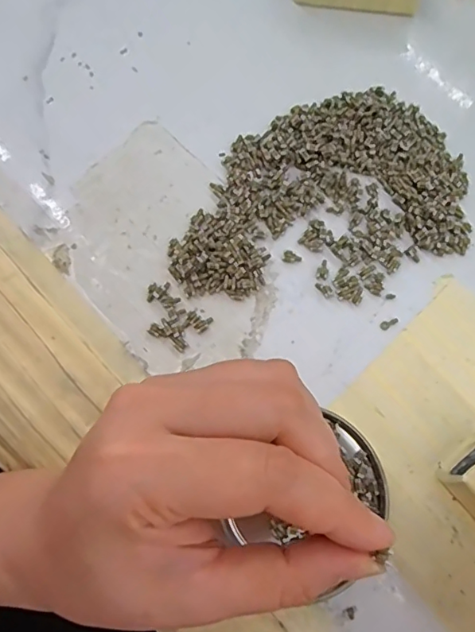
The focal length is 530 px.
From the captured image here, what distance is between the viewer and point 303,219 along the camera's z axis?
0.26m

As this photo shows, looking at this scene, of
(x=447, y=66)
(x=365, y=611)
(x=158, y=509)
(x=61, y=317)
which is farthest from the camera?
(x=447, y=66)

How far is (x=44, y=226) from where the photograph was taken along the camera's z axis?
0.27m

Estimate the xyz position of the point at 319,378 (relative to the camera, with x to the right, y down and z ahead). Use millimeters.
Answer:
(37, 29, 239)

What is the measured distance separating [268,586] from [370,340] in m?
0.12

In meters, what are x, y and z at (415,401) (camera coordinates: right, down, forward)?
(0.080, 0.038, 0.233)

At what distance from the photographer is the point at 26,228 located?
27.0 centimetres

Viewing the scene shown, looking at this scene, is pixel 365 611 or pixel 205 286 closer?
pixel 365 611

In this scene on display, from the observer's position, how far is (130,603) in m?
0.15

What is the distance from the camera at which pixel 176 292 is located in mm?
251

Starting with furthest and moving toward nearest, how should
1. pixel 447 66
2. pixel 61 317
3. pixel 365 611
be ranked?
1. pixel 447 66
2. pixel 61 317
3. pixel 365 611

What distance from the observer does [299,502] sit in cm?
13.8

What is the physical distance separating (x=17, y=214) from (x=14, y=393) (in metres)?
0.09

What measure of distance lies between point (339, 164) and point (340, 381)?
0.11m

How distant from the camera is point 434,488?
8.76 inches

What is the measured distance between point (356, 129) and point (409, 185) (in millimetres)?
38

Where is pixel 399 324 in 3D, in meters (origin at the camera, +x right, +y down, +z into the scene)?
(0.075, 0.004, 0.243)

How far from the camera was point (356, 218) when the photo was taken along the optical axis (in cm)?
25.6

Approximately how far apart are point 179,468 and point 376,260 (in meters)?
0.15

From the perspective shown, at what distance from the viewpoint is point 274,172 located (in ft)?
0.86

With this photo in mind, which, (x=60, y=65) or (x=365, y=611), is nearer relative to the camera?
(x=365, y=611)

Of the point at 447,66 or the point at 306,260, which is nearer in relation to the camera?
the point at 306,260

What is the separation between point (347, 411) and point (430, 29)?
0.21 meters
